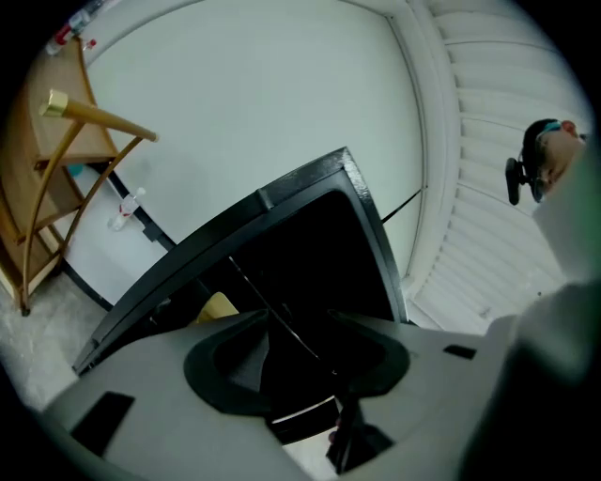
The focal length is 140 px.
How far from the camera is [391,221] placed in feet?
3.965

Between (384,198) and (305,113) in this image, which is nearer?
(305,113)

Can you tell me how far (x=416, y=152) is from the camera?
0.978 metres

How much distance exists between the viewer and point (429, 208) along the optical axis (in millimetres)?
1343

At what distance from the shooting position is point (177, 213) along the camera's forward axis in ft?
1.639

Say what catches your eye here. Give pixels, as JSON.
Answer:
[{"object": "shelf", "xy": [255, 286]}]

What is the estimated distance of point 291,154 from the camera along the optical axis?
606 millimetres

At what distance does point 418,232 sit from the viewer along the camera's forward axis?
1.623 metres

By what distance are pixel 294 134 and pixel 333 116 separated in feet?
0.837

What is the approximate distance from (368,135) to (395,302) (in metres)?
0.960

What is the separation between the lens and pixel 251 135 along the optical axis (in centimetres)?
49.7

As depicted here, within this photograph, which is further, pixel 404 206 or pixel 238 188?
pixel 404 206

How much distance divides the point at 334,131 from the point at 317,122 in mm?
110

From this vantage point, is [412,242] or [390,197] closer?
[390,197]

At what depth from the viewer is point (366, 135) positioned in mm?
712

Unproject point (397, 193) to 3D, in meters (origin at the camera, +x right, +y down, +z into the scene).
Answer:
(0.873, -0.422, 1.085)

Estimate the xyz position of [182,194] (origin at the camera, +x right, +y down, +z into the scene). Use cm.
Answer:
(-49.3, -19.0, 48.0)

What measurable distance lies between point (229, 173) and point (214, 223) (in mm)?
544
